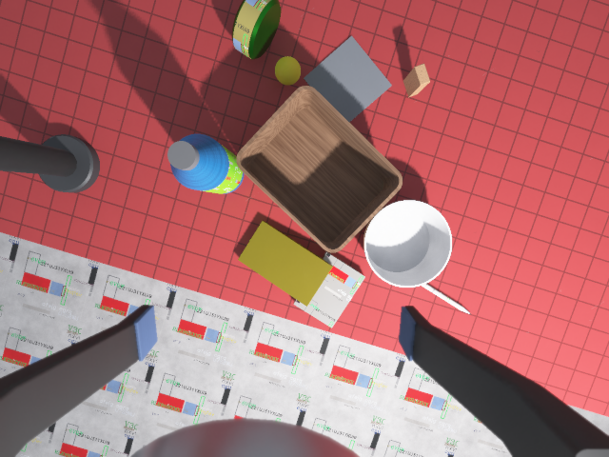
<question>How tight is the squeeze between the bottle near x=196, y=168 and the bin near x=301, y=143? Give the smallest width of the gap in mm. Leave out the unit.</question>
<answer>6</answer>
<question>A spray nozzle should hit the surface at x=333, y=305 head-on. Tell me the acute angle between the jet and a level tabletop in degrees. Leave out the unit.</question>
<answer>90</answer>
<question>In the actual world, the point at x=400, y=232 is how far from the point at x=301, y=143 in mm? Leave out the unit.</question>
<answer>217</answer>
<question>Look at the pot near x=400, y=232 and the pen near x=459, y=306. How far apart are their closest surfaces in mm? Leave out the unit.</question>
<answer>14</answer>
